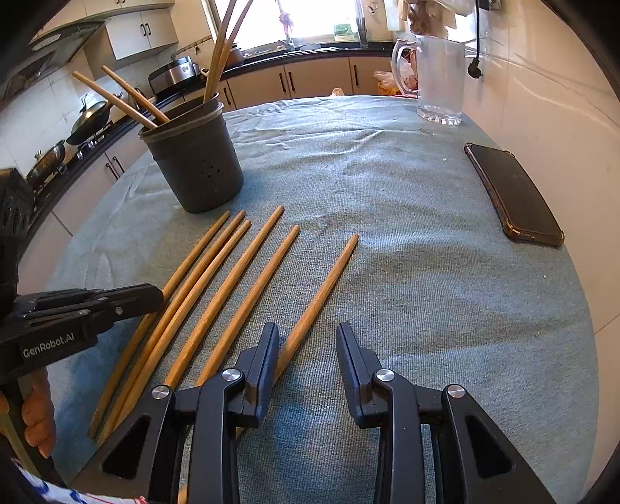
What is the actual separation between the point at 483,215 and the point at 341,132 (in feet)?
0.67

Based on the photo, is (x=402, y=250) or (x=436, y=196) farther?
(x=436, y=196)

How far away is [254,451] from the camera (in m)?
0.09

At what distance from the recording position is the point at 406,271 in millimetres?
143

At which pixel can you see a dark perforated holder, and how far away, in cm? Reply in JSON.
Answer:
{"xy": [198, 167], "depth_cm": 17.8}

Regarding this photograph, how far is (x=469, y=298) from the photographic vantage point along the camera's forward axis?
0.403 feet

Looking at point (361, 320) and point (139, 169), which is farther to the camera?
point (139, 169)

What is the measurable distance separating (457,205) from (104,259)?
14.94 inches

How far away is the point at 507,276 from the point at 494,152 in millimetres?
192

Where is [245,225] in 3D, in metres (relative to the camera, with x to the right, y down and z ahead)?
(-0.050, -0.034, 0.188)

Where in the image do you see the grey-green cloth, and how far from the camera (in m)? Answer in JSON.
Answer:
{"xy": [426, 302], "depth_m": 0.128}

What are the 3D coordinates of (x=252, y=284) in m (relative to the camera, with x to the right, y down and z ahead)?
(-0.035, 0.011, 0.157)

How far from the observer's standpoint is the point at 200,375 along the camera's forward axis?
0.12 metres

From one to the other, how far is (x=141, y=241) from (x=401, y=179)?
0.898ft

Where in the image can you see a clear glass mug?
(438, 78)

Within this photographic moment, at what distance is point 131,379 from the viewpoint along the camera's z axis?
0.12 m

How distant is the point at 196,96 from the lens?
3.735ft

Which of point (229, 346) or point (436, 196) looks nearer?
point (229, 346)

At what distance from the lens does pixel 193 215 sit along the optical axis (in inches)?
8.54

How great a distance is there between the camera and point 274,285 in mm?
153

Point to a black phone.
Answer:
(512, 190)
